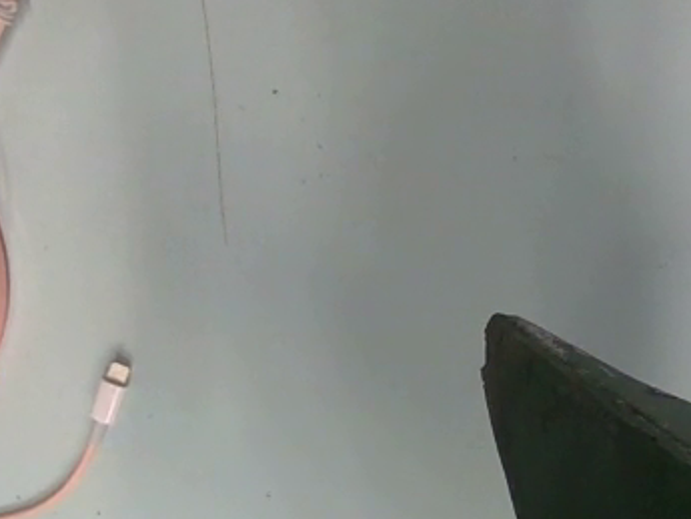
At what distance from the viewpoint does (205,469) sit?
0.266 meters

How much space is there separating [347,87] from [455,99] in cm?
3.0

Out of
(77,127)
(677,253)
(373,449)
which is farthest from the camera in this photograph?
(77,127)

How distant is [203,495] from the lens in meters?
0.267

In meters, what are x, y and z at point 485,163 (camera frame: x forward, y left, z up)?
(0.228, -0.035, 0.025)

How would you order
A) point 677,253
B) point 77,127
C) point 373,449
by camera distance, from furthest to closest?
1. point 77,127
2. point 373,449
3. point 677,253

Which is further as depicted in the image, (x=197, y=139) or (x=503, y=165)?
(x=197, y=139)

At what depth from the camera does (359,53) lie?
0.236 meters

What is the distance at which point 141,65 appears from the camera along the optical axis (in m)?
0.258

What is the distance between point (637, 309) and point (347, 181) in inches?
3.18

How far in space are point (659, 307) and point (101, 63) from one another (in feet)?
0.572

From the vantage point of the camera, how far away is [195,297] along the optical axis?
260mm

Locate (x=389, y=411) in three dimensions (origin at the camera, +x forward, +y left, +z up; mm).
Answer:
(244, -11, -42)

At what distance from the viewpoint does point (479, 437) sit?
23.7 cm

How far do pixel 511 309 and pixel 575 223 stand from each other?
0.089ft

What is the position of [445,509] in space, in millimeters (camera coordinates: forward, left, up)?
(242, -26, -68)

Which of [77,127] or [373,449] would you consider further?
[77,127]

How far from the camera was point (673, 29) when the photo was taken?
8.32 inches

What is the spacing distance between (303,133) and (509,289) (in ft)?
0.231

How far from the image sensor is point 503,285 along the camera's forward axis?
23.0 centimetres

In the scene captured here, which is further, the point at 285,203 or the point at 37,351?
the point at 37,351

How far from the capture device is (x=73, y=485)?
0.282 m
